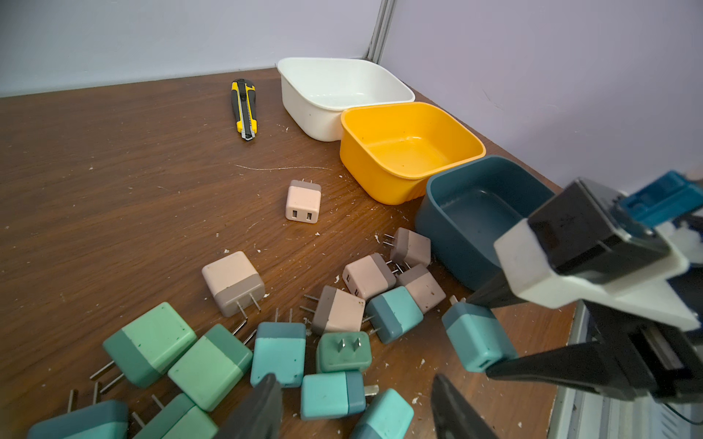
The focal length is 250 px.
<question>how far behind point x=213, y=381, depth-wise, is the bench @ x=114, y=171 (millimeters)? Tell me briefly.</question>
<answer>The bench @ x=114, y=171 sits deeper in the scene than point x=213, y=381, by 116mm.</answer>
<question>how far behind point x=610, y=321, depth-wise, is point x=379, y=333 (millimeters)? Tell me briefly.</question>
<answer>Point x=379, y=333 sits deeper in the scene than point x=610, y=321, by 114mm.</answer>
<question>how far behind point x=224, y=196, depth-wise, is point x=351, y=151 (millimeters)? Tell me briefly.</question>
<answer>Point x=351, y=151 sits deeper in the scene than point x=224, y=196, by 56mm.</answer>
